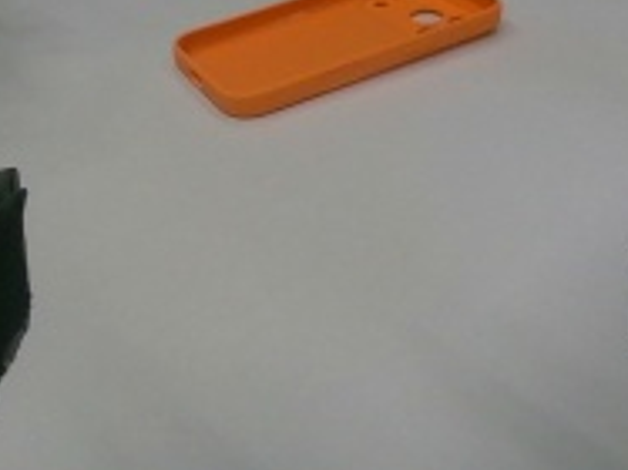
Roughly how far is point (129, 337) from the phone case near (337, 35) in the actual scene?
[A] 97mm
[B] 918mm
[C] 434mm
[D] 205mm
D
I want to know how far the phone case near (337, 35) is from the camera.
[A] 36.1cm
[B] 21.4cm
A
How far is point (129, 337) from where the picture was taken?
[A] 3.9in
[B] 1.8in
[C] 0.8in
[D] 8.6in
D
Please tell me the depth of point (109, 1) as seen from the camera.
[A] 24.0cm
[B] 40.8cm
B
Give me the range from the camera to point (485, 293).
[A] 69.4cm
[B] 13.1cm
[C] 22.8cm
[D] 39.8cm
C
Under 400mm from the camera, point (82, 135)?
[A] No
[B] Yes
B
